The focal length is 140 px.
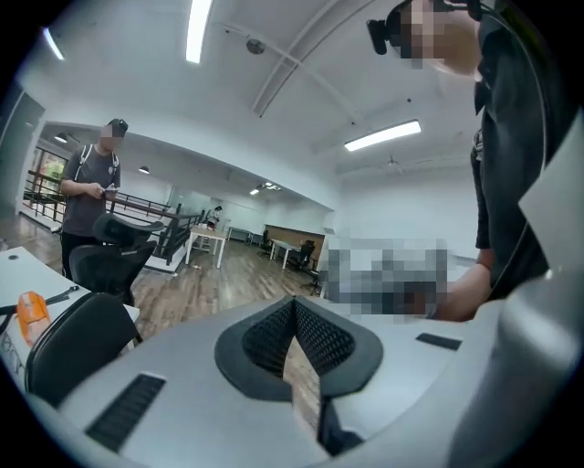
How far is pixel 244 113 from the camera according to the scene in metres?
2.21

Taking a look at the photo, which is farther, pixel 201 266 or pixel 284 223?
pixel 284 223

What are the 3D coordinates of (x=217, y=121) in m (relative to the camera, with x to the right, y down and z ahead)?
(-1.433, -2.101, 2.015)

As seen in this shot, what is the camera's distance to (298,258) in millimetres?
4428

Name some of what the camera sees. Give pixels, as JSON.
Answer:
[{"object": "black office chair", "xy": [114, 251]}]

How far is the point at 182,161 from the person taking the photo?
472.0 cm

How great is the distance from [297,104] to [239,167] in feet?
5.21

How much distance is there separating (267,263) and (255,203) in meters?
3.05

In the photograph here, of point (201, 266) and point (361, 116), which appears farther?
point (201, 266)

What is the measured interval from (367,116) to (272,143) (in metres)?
1.92

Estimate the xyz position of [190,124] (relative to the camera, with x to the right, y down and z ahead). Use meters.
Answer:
(-1.863, -1.937, 1.776)

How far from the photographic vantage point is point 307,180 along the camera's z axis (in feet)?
10.50

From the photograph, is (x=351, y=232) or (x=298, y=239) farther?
(x=298, y=239)

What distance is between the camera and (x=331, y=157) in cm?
323.9

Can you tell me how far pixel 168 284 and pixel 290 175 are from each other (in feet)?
10.10

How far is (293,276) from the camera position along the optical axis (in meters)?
3.94

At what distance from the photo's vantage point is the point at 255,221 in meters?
6.38

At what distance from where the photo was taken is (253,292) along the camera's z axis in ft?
7.65
